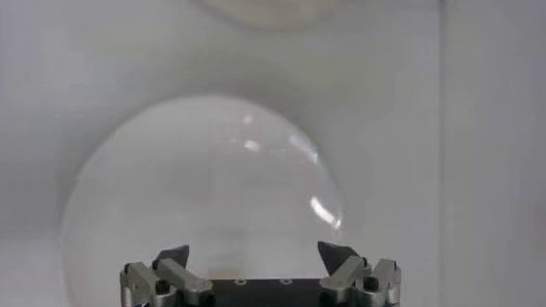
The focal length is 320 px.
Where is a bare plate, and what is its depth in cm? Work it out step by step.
Location: (200, 188)
Endpoints: (63, 254), (321, 161)
Apparent size = sqrt((321 - 63)^2 + (254 - 161)^2) = 274 px
Physical size ≈ 29.9 cm
Depth = focal length * physical size / apparent size = 320 * 29.9 / 274 = 34.9 cm
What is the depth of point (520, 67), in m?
0.405
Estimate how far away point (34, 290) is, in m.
0.304
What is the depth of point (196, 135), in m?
0.351
